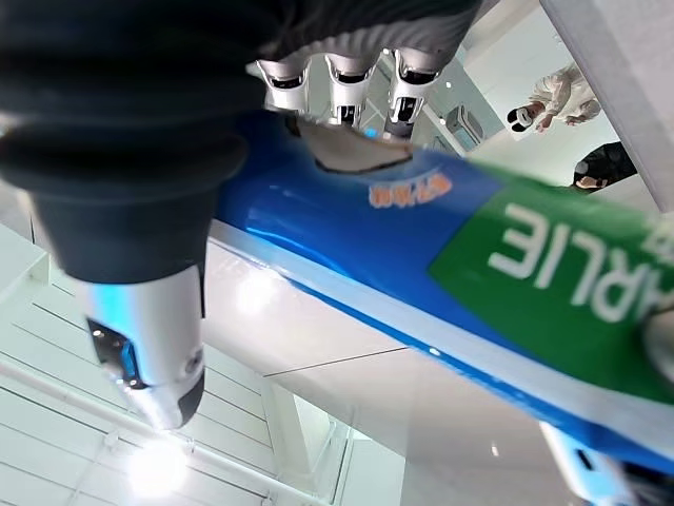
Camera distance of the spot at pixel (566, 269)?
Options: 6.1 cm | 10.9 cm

6.1 cm

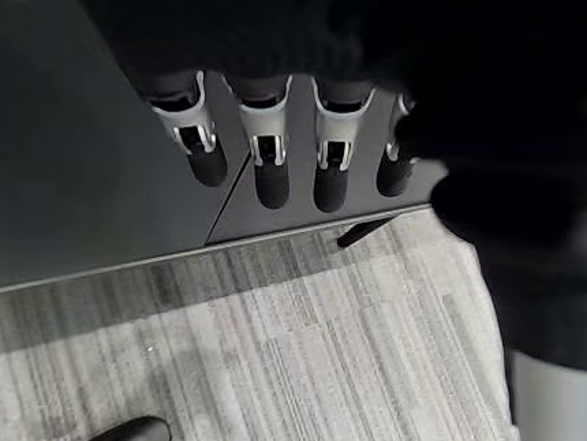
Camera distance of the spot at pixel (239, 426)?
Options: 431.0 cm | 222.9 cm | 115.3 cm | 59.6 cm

59.6 cm

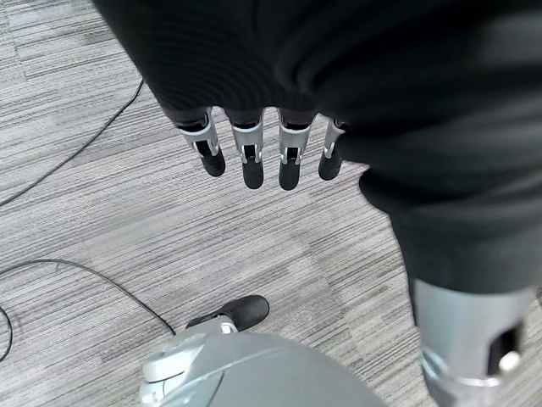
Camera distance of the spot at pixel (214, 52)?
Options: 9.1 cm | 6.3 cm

6.3 cm

